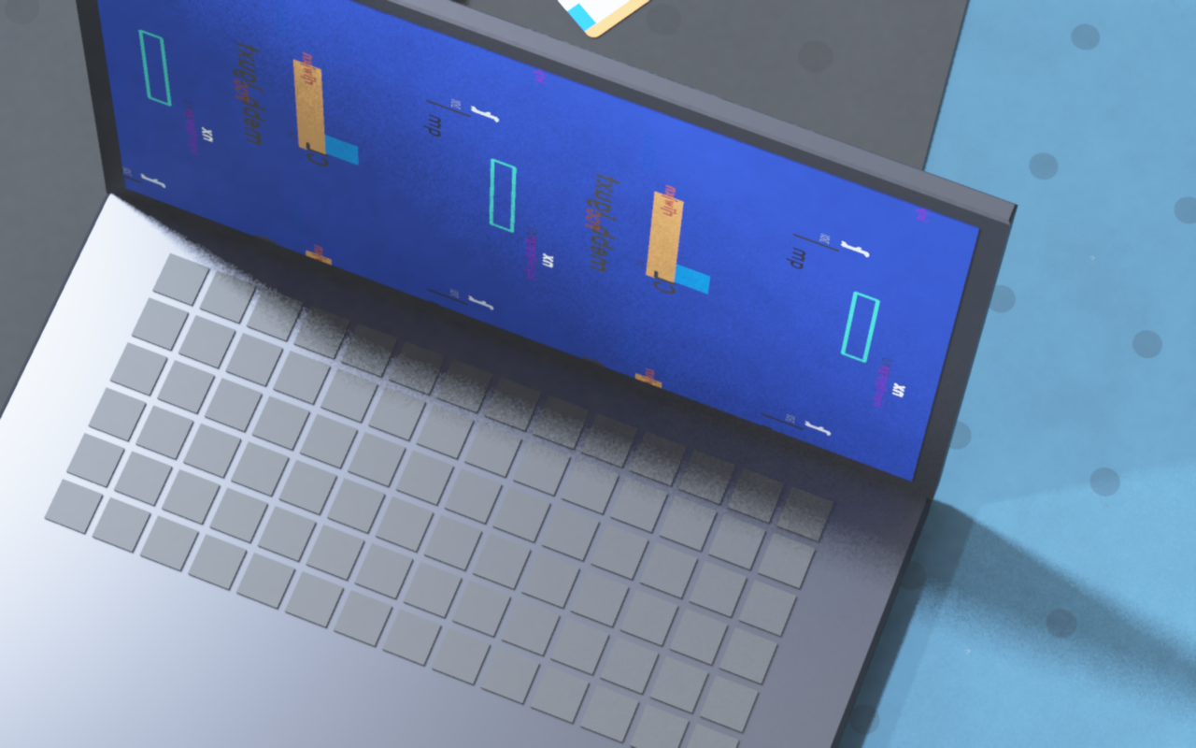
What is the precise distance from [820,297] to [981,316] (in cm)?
5.9

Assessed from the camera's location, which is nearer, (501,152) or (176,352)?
(501,152)

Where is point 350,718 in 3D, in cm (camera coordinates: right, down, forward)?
(-8.8, 12.2, 128.3)

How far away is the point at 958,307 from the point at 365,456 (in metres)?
0.246

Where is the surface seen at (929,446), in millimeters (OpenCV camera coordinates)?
(117, 26, 1276)

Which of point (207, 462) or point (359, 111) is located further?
point (207, 462)

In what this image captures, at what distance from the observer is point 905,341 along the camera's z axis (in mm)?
1219

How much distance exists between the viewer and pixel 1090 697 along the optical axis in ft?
4.256

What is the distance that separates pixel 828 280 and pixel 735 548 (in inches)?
5.47

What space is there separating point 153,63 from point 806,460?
27.5 cm

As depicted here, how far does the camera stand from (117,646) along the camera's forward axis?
1.293m

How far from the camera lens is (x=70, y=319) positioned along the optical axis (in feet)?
4.386

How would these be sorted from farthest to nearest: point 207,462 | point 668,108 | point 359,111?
point 207,462, point 359,111, point 668,108

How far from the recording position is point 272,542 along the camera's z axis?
1.305 meters

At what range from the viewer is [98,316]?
1.337 meters

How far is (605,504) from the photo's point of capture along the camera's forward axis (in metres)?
1.309

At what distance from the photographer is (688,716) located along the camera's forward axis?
128.2cm
